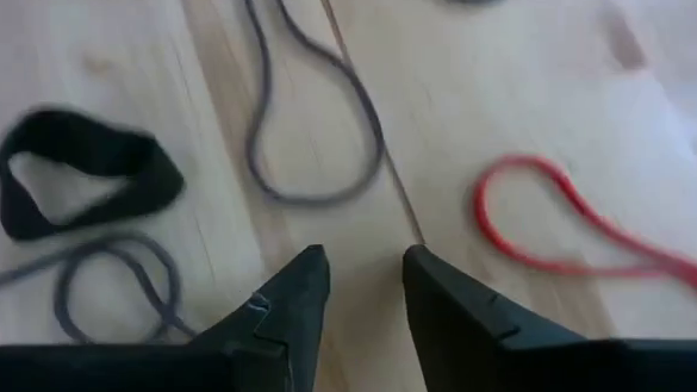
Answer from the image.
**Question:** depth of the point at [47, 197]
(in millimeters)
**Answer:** It's roughly 121 millimeters from the lens.

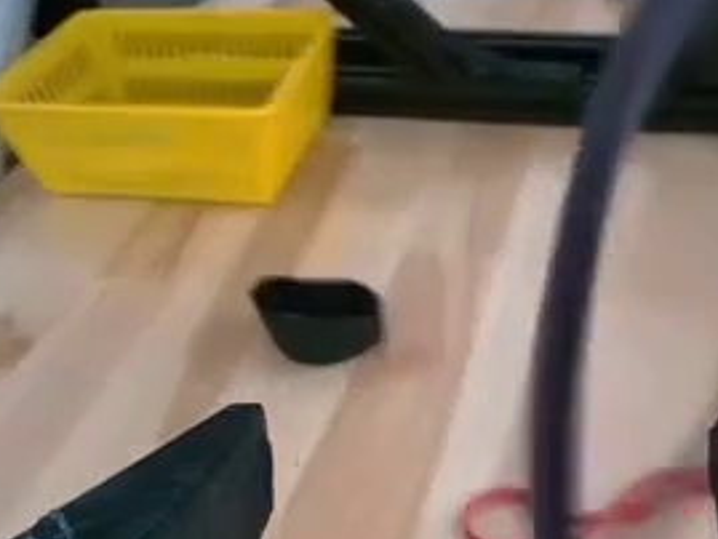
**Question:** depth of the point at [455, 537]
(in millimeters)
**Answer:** It's roughly 259 millimeters from the lens.

